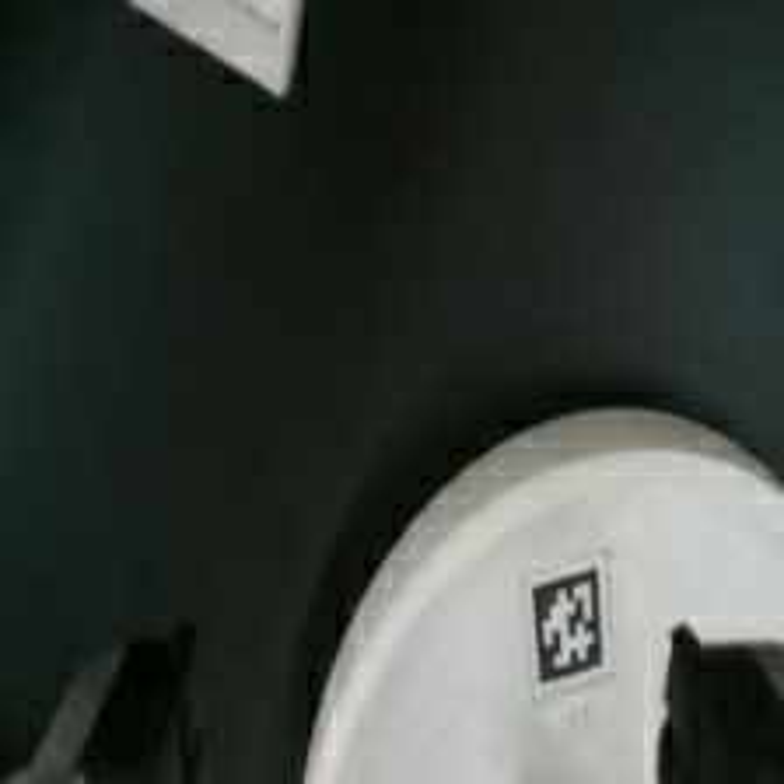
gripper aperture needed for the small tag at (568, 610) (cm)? about 2.6 centimeters
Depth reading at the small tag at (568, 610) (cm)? about 17.5 centimeters
